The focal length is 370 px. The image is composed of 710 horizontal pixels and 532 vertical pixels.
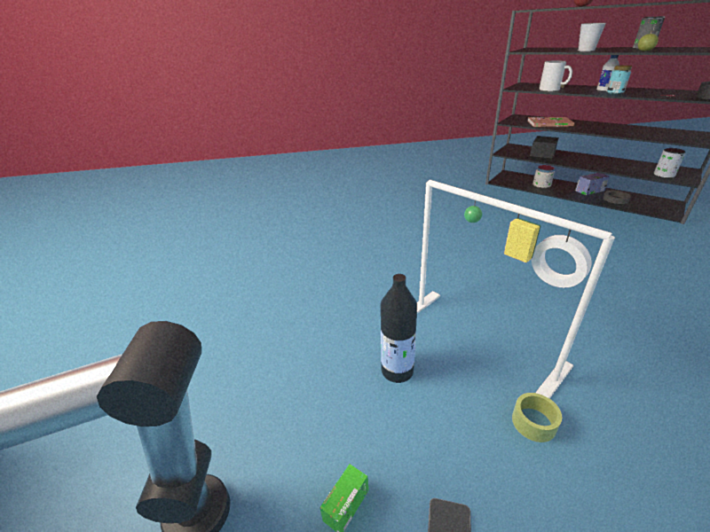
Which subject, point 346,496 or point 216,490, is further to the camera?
point 216,490

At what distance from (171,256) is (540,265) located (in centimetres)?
140.0

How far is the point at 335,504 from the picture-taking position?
67.6 centimetres

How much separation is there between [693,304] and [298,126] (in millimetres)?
2343

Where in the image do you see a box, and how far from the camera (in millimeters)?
[344, 498], 684 millimeters

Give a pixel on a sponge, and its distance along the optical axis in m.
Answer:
(522, 239), 0.811 m

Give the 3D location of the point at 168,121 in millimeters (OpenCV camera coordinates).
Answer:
(-1266, -983, 2491)

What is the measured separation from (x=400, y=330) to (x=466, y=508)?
0.367m

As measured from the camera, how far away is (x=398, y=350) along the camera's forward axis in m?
0.898

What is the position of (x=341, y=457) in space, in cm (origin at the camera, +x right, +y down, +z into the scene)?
(-3.0, 42.3, 80.9)

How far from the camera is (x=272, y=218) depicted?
181.3 cm

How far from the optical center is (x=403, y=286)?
826 millimetres

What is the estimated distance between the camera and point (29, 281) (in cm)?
145.6

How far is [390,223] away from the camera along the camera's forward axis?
1.705m

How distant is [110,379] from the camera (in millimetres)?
438

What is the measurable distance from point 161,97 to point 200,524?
2542mm

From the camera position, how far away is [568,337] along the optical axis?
2.793 feet

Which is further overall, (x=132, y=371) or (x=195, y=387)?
(x=195, y=387)

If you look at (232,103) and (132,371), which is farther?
(232,103)

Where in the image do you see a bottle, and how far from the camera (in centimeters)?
(398, 332), 86.3 centimeters
